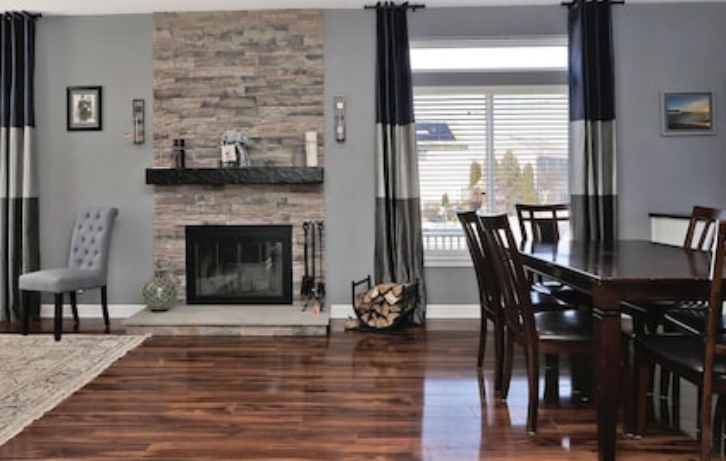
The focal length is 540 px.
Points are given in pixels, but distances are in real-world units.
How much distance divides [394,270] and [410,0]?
2384mm

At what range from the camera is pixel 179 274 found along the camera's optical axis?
4.97 meters

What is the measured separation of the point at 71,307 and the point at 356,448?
3665mm

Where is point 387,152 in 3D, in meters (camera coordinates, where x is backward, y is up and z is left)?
(-4.77, 0.70, -0.22)

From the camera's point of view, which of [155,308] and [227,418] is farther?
[155,308]

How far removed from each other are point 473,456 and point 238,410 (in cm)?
121

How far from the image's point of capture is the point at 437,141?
16.4 feet

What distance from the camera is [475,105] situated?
4984 mm

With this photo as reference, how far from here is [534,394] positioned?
100 inches

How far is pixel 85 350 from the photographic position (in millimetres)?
3861

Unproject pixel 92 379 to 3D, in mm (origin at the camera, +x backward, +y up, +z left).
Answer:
(-3278, -897, 1646)

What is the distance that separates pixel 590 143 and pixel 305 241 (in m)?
2.66

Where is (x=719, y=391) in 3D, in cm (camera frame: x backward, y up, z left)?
(-203, -57, -128)

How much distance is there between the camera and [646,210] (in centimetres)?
496

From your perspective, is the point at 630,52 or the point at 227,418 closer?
the point at 227,418

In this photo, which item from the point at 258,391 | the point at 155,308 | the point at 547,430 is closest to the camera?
the point at 547,430

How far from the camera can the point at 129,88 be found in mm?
4881

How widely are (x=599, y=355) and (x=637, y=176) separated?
332 centimetres

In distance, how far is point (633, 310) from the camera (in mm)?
2927

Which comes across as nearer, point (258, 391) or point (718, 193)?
point (258, 391)

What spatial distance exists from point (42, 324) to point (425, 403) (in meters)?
3.61

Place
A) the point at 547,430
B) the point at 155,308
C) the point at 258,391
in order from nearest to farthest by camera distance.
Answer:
the point at 547,430 → the point at 258,391 → the point at 155,308

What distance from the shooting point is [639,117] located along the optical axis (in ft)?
16.1
